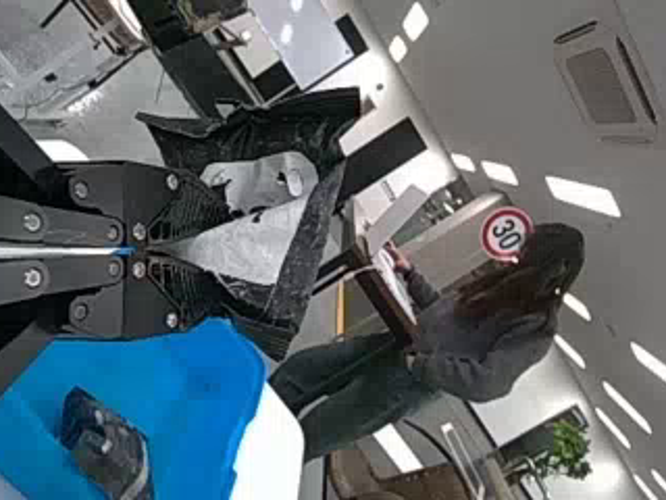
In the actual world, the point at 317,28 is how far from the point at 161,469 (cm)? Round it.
about 782 centimeters
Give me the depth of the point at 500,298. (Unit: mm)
about 1455 millimeters
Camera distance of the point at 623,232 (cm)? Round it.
about 387 centimeters
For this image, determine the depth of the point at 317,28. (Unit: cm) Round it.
about 730 centimeters
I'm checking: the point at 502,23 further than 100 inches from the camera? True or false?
true
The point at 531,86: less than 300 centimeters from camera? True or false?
false
